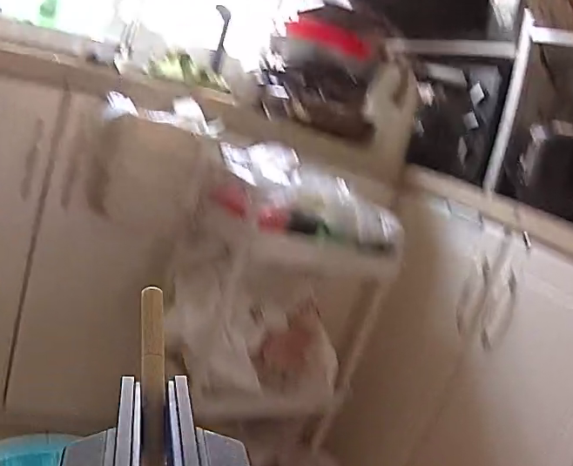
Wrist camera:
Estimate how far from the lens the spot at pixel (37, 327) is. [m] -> 0.952 m
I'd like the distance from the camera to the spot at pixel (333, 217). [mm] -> 855 mm
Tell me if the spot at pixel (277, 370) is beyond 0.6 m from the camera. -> yep
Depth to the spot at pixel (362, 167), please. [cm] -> 118.6 cm
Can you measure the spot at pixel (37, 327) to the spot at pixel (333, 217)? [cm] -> 60.3 cm
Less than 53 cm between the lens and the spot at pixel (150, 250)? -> nope
